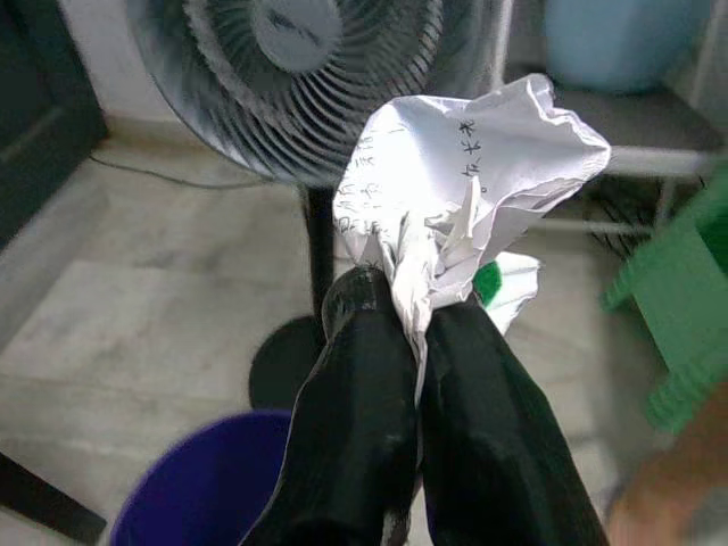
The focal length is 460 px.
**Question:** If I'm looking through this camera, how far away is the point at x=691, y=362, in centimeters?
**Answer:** 77.0 centimeters

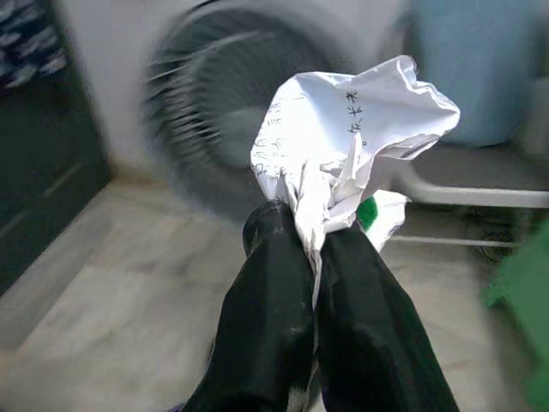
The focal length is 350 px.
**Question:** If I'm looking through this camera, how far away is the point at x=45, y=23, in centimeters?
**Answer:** 90.3 centimeters

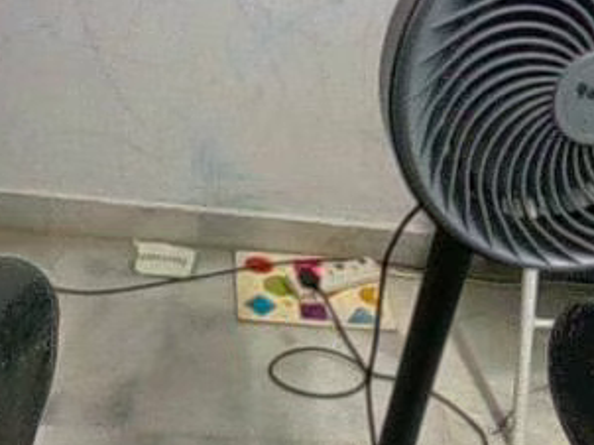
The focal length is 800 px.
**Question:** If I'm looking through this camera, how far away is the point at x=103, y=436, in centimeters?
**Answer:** 106.6 centimeters

